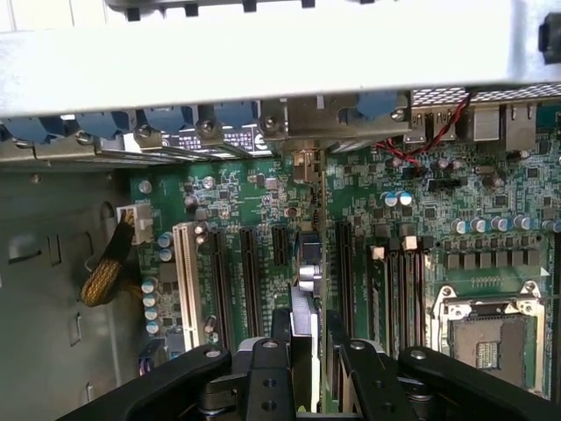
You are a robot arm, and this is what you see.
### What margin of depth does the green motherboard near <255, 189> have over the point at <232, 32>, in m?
0.155 metres

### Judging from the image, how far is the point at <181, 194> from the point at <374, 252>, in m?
0.127 metres

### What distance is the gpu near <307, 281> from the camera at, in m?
0.144 metres

